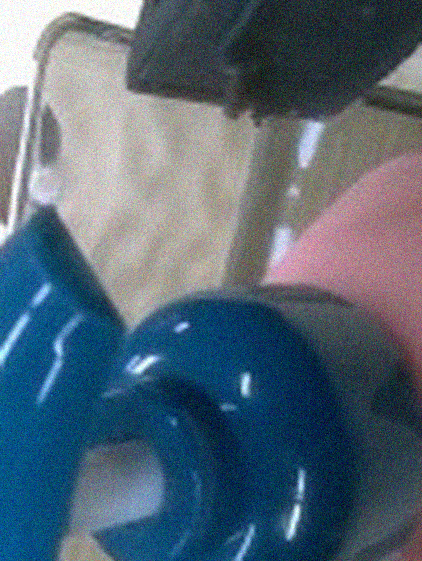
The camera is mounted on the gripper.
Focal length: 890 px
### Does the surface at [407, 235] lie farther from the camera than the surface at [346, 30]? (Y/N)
Y

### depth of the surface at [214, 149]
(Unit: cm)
Roughly 25.5 centimeters

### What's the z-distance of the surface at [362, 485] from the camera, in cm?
Roughly 9.0 centimeters

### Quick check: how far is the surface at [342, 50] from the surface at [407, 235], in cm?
Roughly 2.7 centimeters

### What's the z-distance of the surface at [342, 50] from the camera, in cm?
Roughly 9.8 centimeters

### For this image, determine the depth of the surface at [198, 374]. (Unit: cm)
Roughly 9.2 centimeters

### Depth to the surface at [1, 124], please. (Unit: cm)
Roughly 34.0 centimeters

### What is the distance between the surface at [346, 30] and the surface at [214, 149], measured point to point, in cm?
Roughly 16.1 centimeters

